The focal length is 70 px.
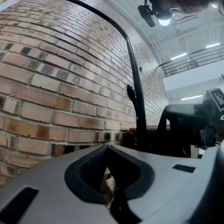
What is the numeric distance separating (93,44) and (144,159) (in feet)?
2.085

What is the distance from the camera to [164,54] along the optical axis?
338.8 cm

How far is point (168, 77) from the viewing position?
9.051 feet

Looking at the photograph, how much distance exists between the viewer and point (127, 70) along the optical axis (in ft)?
2.087

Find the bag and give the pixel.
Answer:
[185, 126]

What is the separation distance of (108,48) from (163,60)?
518.8 cm

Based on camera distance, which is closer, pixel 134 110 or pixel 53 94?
pixel 53 94

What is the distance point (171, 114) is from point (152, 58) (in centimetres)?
302.7

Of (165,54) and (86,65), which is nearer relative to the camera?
(86,65)

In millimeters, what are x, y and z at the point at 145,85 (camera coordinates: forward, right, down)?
(920, 453, -348)

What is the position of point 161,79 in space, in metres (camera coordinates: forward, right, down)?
(2.433, 1.912, -1.250)

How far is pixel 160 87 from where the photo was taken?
179.5 cm

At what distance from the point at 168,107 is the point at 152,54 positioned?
404.9 centimetres

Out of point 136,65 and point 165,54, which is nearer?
point 136,65

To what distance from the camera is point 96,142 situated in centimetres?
34.5

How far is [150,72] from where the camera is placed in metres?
1.341

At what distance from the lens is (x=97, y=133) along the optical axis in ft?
1.175

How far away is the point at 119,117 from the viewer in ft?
1.578
